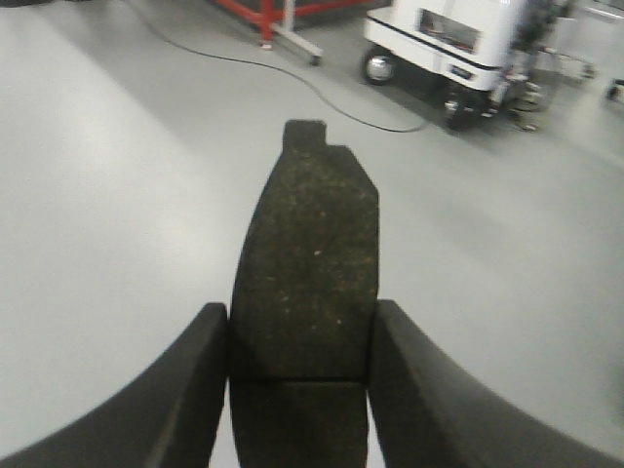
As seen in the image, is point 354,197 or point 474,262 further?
point 474,262

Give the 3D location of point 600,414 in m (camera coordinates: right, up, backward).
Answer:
(0.778, -0.523, -1.251)

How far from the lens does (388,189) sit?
1.887 m

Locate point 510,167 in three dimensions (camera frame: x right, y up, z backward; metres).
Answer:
(0.919, 0.202, -2.110)

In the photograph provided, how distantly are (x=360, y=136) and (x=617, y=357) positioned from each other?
1255 millimetres

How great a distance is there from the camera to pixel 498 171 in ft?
6.802

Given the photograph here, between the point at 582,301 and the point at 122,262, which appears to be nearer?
the point at 122,262

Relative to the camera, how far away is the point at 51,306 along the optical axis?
129.5 cm

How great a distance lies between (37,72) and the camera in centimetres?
224.8

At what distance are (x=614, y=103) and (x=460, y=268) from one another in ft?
5.878

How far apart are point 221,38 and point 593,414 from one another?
2.485m

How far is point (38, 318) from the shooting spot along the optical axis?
4.148 ft

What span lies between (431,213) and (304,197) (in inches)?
69.55

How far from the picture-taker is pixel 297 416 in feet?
0.376

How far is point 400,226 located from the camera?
5.680 feet

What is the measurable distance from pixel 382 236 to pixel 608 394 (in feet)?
2.550

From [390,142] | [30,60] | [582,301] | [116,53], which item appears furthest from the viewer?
[116,53]

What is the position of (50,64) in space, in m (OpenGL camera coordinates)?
(-1.194, 0.712, -2.320)

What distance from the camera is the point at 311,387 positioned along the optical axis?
115 millimetres

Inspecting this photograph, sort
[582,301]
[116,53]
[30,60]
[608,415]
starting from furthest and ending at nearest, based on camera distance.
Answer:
[116,53] → [30,60] → [582,301] → [608,415]

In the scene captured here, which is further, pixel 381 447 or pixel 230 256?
pixel 230 256

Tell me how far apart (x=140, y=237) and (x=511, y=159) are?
1.612 m

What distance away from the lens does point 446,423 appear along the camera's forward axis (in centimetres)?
7.3
